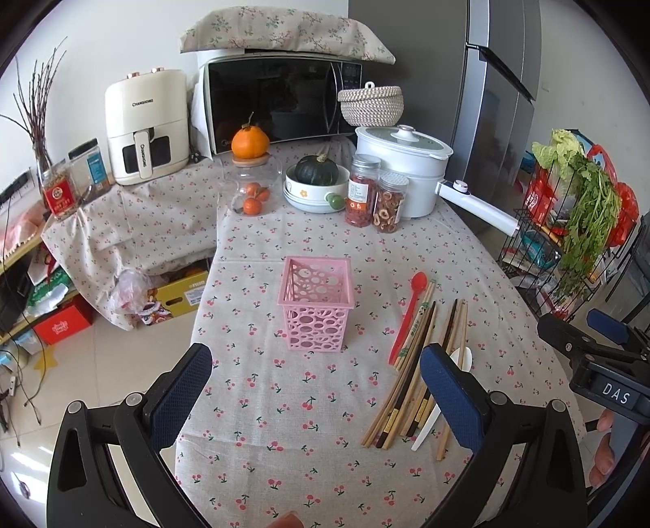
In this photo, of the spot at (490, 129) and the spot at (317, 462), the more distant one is the spot at (490, 129).
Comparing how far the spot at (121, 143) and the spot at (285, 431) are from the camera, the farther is the spot at (121, 143).
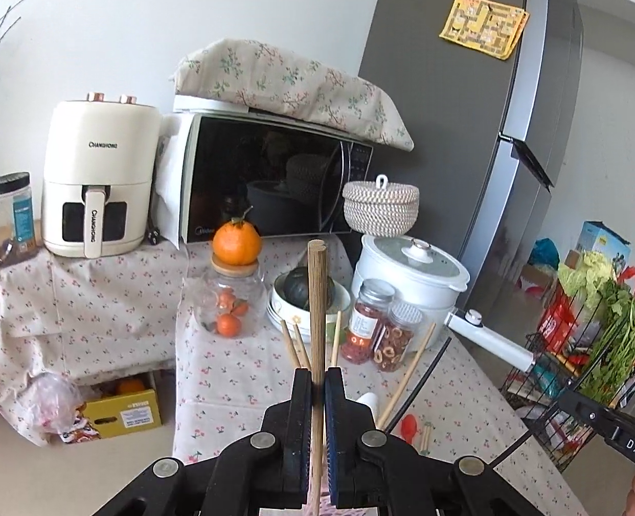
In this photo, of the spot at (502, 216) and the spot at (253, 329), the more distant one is the spot at (502, 216).
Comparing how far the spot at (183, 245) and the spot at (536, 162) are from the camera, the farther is the spot at (536, 162).
